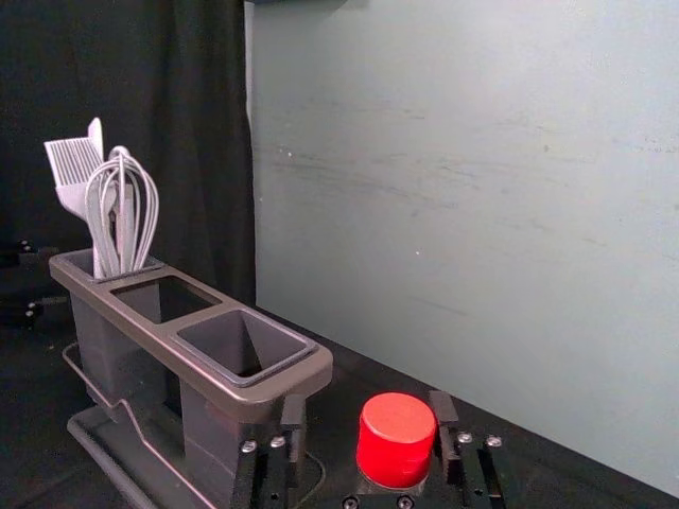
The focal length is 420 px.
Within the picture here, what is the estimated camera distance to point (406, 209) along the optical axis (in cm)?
76.4

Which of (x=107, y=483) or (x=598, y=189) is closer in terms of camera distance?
(x=107, y=483)

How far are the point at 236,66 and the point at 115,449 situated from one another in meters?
0.775

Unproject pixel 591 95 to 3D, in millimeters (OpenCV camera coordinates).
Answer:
(340, -215, 558)

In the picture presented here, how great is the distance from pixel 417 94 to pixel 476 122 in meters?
0.114

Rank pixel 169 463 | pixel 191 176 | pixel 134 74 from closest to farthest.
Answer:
pixel 169 463 → pixel 134 74 → pixel 191 176

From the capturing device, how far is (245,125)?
3.012 ft

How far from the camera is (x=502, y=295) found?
0.698 meters

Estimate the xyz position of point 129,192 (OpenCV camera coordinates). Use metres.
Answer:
(-0.146, -0.044, 0.291)

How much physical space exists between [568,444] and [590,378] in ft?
0.444

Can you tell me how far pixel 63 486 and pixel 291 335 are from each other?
9.52 inches

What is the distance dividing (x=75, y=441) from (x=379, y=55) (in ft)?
2.280

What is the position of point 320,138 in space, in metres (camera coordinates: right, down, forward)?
(-0.036, -0.236, 0.840)

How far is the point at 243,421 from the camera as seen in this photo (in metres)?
0.179

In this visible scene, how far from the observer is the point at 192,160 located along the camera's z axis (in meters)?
0.915

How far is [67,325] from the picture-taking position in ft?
1.700

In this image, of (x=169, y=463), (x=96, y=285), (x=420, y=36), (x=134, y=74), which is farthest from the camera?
(x=134, y=74)

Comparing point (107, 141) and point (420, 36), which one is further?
point (107, 141)

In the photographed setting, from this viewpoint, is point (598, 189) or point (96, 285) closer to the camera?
point (96, 285)

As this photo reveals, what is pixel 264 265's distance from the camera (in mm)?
1029

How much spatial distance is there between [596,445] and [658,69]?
22.09 inches

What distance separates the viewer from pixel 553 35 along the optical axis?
56.7 cm

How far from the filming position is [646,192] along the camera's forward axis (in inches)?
21.59
